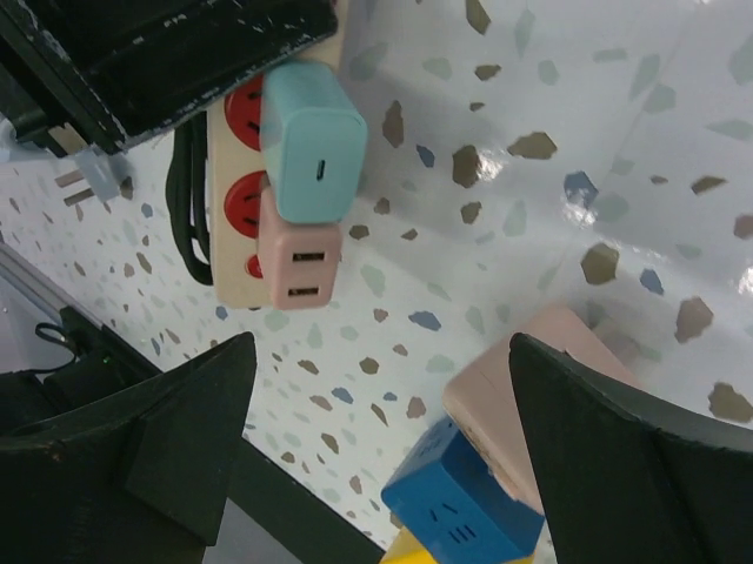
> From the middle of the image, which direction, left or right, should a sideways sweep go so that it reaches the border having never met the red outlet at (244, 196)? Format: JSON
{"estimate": "right"}
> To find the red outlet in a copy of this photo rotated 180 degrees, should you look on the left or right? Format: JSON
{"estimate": "right"}
